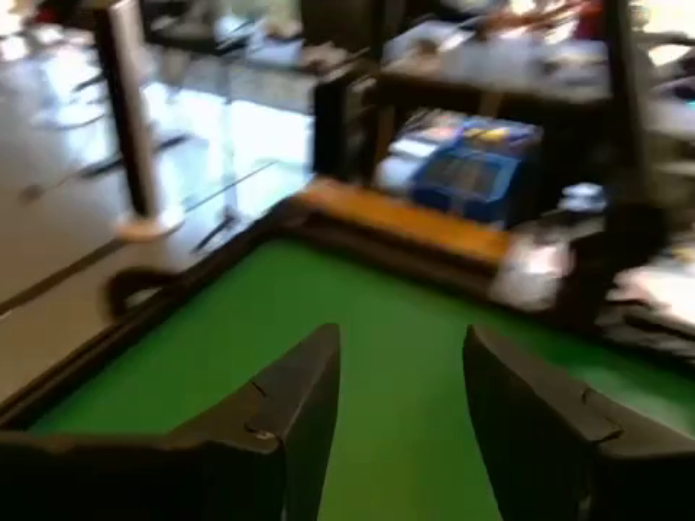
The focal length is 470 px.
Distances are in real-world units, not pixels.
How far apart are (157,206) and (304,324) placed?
187.4 cm

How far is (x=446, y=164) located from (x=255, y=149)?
1275mm

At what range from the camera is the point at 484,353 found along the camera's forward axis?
0.09m

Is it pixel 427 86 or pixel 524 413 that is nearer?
pixel 524 413

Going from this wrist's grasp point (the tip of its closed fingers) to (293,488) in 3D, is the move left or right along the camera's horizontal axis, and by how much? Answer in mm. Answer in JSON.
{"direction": "left", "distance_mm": 19}

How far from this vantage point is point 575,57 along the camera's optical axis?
0.96m

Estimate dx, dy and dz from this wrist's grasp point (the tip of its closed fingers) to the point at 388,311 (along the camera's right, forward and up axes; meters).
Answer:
(0.031, 0.369, -0.032)

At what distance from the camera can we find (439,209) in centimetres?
220.1

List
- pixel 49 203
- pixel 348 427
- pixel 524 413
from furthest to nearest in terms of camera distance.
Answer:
1. pixel 49 203
2. pixel 348 427
3. pixel 524 413

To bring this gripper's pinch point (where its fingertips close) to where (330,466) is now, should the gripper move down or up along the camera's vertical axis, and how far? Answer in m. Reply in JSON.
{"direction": "down", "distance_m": 0.127}

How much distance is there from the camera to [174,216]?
7.343ft

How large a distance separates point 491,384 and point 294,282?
430mm

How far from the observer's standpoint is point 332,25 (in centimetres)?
181.6

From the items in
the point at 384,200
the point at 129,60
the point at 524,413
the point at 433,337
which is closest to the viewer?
the point at 524,413

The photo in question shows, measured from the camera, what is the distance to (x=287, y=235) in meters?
0.58

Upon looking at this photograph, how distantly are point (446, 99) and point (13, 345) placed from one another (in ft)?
5.14

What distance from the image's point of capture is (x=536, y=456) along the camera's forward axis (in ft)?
0.21

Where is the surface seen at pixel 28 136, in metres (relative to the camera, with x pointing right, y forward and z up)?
(-1.966, 2.885, 0.763)

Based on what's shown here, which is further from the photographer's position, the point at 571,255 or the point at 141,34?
the point at 141,34

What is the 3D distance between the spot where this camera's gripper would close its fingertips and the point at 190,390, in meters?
0.31

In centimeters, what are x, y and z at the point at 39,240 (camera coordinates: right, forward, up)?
(-132.1, 201.0, 8.4)

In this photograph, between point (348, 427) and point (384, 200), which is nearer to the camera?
point (348, 427)

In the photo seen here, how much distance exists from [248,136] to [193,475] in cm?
329.0

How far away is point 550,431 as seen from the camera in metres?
0.06

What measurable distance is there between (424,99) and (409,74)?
0.05m

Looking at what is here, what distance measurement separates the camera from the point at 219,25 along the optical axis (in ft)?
6.95

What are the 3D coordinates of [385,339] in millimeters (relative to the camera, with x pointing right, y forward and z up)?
(37, 446, -75)
